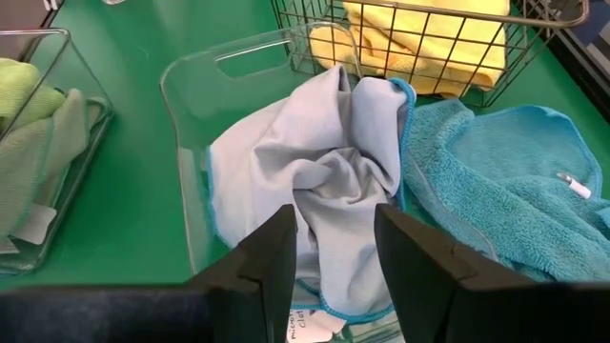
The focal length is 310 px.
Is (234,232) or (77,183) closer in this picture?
(234,232)

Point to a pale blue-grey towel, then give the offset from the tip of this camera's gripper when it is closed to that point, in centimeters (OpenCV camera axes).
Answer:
(315, 181), offset (-0.3, -1.2, 12.5)

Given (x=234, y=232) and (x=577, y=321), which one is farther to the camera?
(x=234, y=232)

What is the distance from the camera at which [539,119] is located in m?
0.317

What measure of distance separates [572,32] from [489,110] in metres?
0.165

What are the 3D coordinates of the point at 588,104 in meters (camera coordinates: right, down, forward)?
(0.321, -0.077, 0.348)

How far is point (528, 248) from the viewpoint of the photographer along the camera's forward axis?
237 mm

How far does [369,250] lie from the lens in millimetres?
222

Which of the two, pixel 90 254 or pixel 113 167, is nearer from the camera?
pixel 90 254

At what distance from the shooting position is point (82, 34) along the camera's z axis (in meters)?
0.490

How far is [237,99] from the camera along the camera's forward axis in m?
0.387

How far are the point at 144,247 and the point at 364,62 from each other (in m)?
0.305

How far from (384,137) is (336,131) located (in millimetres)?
37

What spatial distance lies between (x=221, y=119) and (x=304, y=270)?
0.219 meters

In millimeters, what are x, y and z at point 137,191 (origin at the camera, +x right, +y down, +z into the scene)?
(-179, 21, 329)

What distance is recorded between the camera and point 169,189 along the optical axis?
32.8 centimetres

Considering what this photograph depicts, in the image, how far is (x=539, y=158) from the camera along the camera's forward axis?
12.01 inches

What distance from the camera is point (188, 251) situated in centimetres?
29.2
